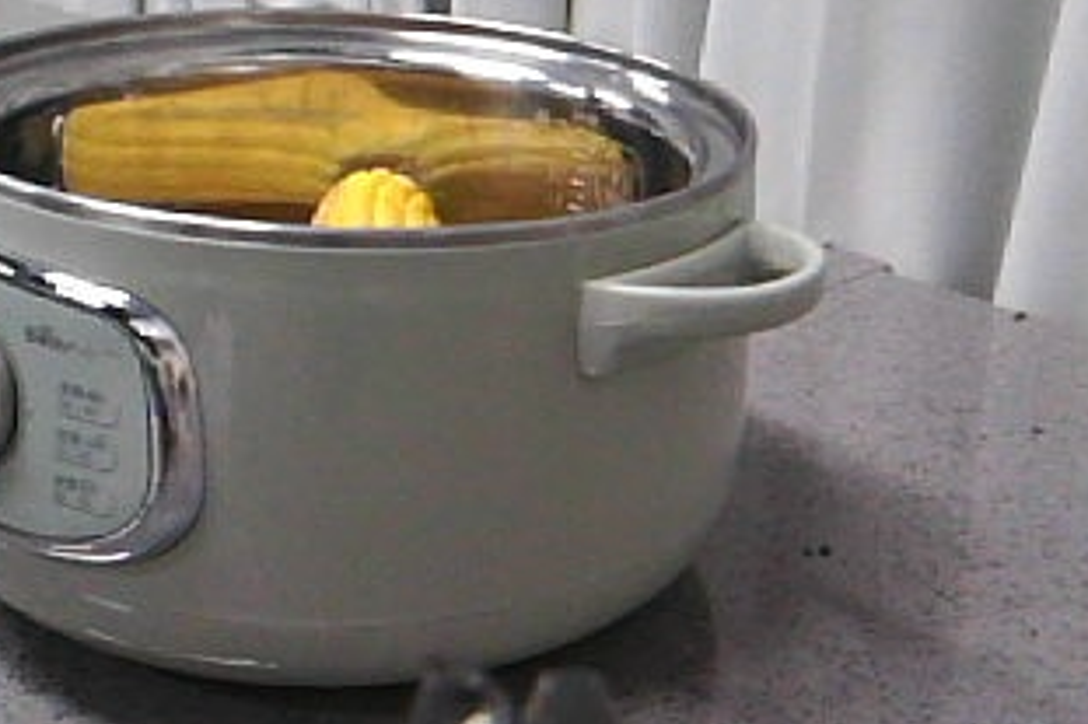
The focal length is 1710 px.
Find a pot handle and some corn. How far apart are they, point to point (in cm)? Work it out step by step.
Pot handle: pixel (757, 292), depth ≈ 40.1 cm
Corn: pixel (376, 194), depth ≈ 54.4 cm
Gap across the image ≈ 10.7 cm
Depth gap = 54.4 − 40.1 = 14.3 cm
Total distance = √(gap across the image² + depth gap²) = √(10.7² + 14.3²) = 17.9 cm
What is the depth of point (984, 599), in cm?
51.6
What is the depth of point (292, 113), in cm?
57.0
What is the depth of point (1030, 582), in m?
0.527
